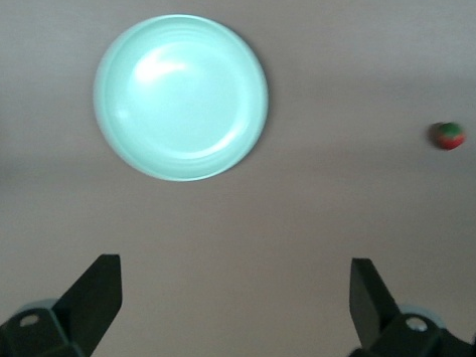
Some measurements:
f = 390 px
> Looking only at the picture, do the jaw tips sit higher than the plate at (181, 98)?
no
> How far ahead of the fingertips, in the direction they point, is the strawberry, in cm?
roughly 33.1 cm
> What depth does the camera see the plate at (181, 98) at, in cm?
roughly 48.2 cm
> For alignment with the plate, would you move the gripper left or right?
left
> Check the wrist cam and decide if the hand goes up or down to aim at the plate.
up
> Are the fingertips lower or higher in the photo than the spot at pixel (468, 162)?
lower
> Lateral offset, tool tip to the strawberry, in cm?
24.5 cm right
